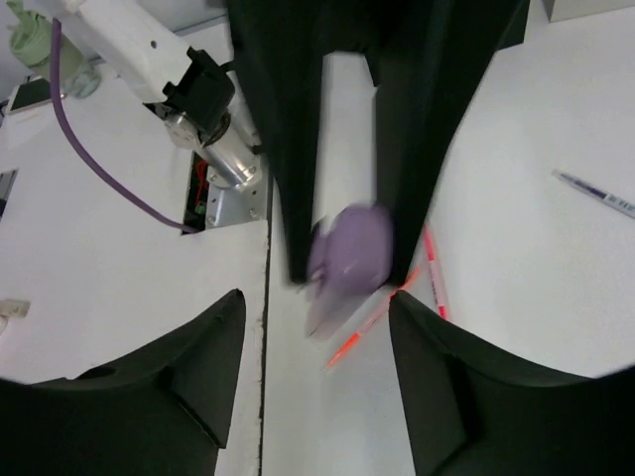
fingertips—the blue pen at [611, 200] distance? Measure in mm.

362 mm from the fingertips.

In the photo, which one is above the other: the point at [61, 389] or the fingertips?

The fingertips appear above the point at [61, 389] in the photo.

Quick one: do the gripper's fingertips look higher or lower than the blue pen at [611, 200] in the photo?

The gripper's fingertips are lower in the photo.

